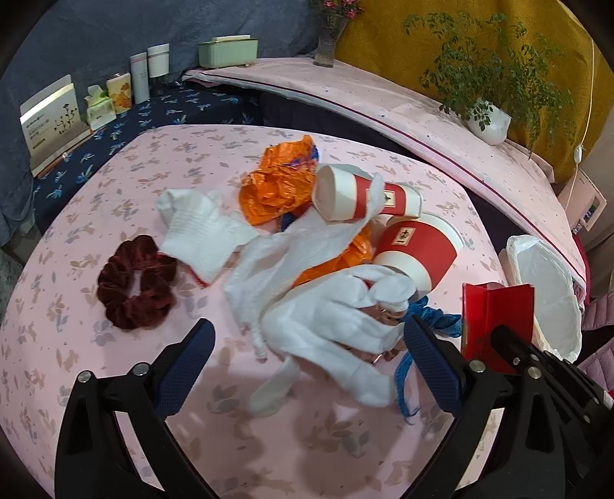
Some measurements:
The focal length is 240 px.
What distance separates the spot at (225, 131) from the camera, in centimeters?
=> 36.9 cm, roughly.
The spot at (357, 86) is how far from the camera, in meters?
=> 0.609 m, roughly.
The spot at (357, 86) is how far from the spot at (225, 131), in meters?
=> My estimate is 0.495 m.
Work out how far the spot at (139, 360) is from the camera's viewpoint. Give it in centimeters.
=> Close to 13.5 cm.
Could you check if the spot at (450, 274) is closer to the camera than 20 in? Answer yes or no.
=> yes
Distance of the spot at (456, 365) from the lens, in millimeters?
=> The camera is 66 mm from the spot at (456, 365).
